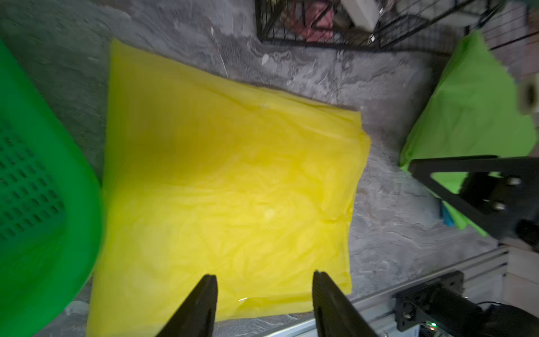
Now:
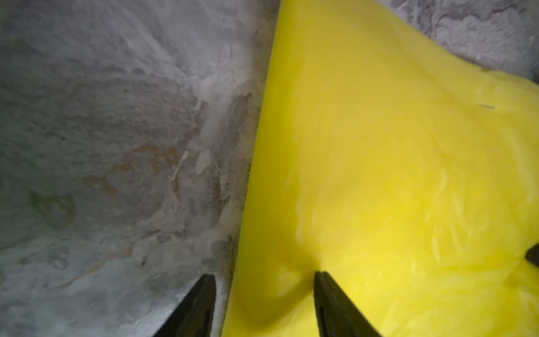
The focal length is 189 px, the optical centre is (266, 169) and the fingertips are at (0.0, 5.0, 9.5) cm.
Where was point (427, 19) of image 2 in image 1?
[335, 86]
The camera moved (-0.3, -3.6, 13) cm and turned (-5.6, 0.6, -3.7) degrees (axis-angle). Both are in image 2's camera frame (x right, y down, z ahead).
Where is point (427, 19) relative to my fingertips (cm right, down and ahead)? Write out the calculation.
Match in image 1: (335, 86)
Lens distortion: small
Without the rotation = (335, 86) rotated by (5.6, -0.6, 3.7) degrees = (342, 68)
Shift in x = 342 − 427 = -85 px
Pixels from centre = 342 − 266 = 76 px
Depth = (focal length × move right − pixels from centre × move ahead) / shift = (189 × (-0.3) − 76 × 13) / (-85) = (-56.7 − 988) / (-85) = -1044.7 / (-85) = 12.3 cm
Right of the camera ≈ 10.6 cm
Down from the camera ≈ -9.2 cm
From the fingertips = (right, down, depth) − fingertips = (10.6, -9.2, 12.3) − (0.0, 5.0, 9.5) = (10.6, -14.2, 2.8) cm
Between the fingers? no
